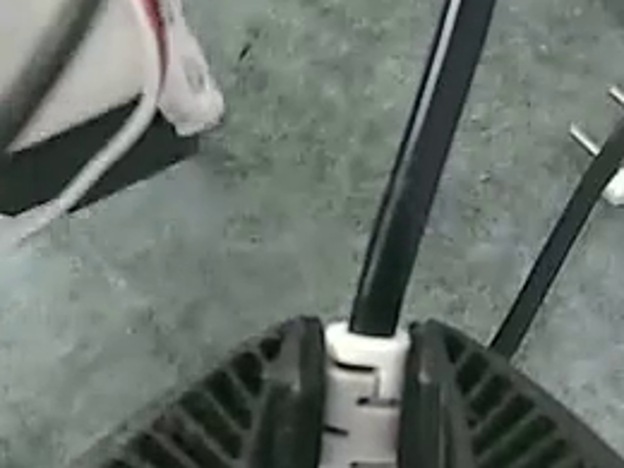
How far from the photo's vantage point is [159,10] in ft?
0.499

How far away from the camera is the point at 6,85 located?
14.4 cm

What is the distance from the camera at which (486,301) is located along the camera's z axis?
0.787 feet

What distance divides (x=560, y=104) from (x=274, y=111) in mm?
67

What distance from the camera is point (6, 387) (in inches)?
9.93

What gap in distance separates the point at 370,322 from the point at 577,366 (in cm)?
11.9

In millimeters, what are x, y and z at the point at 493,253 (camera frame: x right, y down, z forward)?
(41, 4, 241)

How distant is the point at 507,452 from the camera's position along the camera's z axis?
106 millimetres

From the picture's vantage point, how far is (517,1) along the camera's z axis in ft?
0.820

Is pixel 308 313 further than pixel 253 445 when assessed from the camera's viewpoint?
Yes

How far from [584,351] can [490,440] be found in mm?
132

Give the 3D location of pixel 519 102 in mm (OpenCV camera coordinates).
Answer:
(48, -31, 246)

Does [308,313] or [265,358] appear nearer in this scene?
[265,358]

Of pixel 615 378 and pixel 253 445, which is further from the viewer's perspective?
pixel 615 378

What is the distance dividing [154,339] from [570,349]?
93 mm

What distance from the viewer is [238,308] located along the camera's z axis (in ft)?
0.812

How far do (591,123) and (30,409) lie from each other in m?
0.141

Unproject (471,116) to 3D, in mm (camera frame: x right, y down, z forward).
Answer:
(37, -27, 247)

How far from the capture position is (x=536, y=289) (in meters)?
0.236

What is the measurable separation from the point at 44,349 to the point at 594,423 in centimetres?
12.3

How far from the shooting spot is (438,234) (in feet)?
0.800
